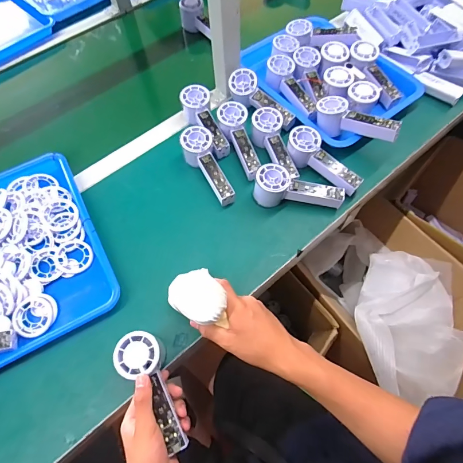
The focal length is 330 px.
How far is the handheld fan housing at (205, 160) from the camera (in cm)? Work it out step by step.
Edge pixels: (190, 126), (222, 206)
True span ≈ 15.8 cm
Span in the image = √((222 - 190)² + (206 - 126)²) = 86 px
Distance from the camera = focal length · true span / span in the image = 330 · 15.8 / 86 = 60.6 cm
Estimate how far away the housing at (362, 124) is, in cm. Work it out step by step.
Edge pixels: (317, 115), (400, 122)
True span ≈ 15.6 cm
Span in the image = √((400 - 317)² + (122 - 115)²) = 83 px
Distance from the camera = focal length · true span / span in the image = 330 · 15.6 / 83 = 62.0 cm
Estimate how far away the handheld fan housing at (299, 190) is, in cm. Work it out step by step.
Edge pixels: (253, 188), (344, 190)
True span ≈ 15.6 cm
Span in the image = √((344 - 253)² + (190 - 188)²) = 91 px
Distance from the camera = focal length · true span / span in the image = 330 · 15.6 / 91 = 56.6 cm
